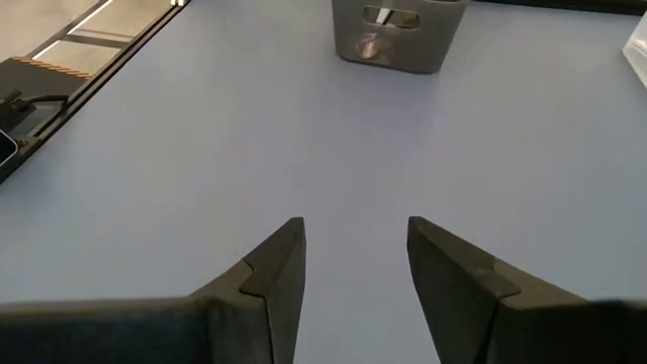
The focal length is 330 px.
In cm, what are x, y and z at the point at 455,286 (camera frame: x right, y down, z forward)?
(3.0, 2.4, 7.4)

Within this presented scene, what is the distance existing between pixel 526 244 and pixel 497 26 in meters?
0.314

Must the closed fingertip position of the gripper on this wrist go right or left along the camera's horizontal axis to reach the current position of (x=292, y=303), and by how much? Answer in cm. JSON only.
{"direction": "left", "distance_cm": 1.8}

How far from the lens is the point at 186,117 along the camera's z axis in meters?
0.333

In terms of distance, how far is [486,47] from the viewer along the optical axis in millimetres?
397

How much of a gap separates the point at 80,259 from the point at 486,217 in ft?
1.019

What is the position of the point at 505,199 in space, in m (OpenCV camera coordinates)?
(0.149, 0.016, 0.267)

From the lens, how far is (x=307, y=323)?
21.5 centimetres

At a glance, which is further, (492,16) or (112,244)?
(492,16)

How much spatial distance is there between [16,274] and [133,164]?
114 millimetres

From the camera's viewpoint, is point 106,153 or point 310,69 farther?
point 310,69

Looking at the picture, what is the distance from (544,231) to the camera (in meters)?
0.250

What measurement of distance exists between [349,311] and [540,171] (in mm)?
205

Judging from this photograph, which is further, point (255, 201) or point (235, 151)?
point (235, 151)

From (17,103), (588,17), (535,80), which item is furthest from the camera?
(588,17)

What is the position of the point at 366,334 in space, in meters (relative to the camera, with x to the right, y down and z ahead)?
(0.028, 0.098, 0.211)

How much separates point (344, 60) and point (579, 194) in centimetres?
26.7

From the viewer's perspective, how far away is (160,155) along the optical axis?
0.995ft

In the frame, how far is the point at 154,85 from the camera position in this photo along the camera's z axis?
1.198 ft

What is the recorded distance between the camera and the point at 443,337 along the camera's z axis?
0.266ft

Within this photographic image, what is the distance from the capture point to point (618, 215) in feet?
0.841

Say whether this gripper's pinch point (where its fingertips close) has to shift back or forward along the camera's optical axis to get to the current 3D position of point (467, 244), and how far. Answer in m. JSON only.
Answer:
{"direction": "back", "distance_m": 0.026}

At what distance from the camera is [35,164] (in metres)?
0.299

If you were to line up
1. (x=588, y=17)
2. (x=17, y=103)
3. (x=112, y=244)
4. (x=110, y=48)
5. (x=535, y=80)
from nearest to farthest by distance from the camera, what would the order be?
1. (x=112, y=244)
2. (x=17, y=103)
3. (x=535, y=80)
4. (x=588, y=17)
5. (x=110, y=48)

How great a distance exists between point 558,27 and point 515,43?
0.077m

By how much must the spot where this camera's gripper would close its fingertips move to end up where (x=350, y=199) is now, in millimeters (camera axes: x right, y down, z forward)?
(12, -3, 161)

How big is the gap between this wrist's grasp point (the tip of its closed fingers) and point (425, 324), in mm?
139
